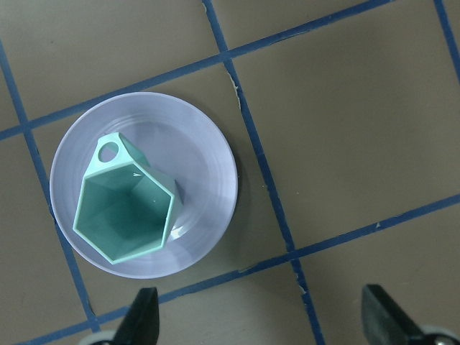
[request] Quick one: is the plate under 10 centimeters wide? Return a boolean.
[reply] false
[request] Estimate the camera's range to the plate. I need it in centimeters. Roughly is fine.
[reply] It's about 37 centimeters away.
